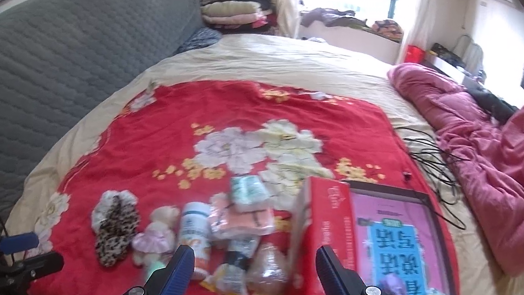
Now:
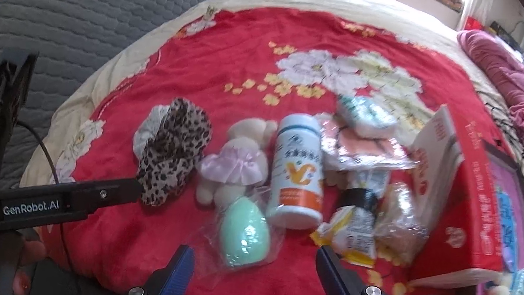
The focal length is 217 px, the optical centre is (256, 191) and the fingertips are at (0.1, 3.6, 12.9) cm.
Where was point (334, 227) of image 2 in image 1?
[215, 278]
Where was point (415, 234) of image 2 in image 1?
[276, 279]
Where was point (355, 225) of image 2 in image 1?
[228, 276]
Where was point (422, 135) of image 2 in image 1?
[296, 201]
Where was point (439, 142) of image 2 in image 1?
[300, 208]
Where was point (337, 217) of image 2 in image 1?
[217, 271]
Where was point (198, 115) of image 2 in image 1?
[129, 207]
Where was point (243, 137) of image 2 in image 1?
[158, 221]
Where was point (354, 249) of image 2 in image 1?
[231, 291]
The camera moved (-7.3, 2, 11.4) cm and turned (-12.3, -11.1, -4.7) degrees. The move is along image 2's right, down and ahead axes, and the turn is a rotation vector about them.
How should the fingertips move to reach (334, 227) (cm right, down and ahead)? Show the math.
In image 1: (215, 278)
Lens distortion: too large to triangulate
Estimated depth ≈ 17.7 cm
Right of the camera ≈ 6.7 cm
Down from the camera ≈ 3.1 cm
From the fingertips = (right, down, depth) - fingertips = (6.7, 3.1, 17.7) - (0.1, 3.6, 12.9) = (6.6, -0.5, 4.8) cm
Between the fingers? no
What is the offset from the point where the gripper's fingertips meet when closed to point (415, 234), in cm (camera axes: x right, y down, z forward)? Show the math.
In image 1: (276, 279)
Lens distortion: too large to triangulate
Estimated depth ≈ 15.0 cm
Right of the camera ≈ 13.9 cm
Down from the camera ≈ 3.7 cm
From the fingertips = (right, down, depth) - fingertips = (13.9, 3.7, 15.0) - (0.1, 3.6, 12.9) = (13.8, 0.1, 2.1) cm
Between the fingers? no
